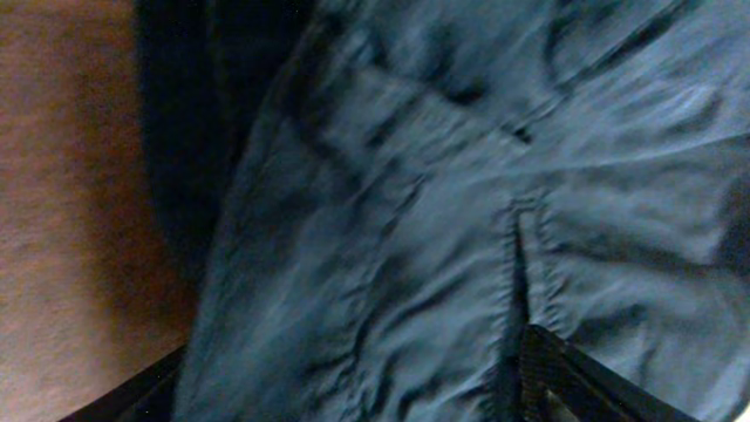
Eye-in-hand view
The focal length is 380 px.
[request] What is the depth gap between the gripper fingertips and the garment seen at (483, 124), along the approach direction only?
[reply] 2.2 inches.
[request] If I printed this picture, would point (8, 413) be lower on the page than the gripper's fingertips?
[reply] Yes.
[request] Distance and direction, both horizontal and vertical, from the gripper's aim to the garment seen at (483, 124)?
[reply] Right 1.4 inches, then up 1.7 inches.
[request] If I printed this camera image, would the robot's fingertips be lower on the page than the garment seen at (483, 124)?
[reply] Yes.
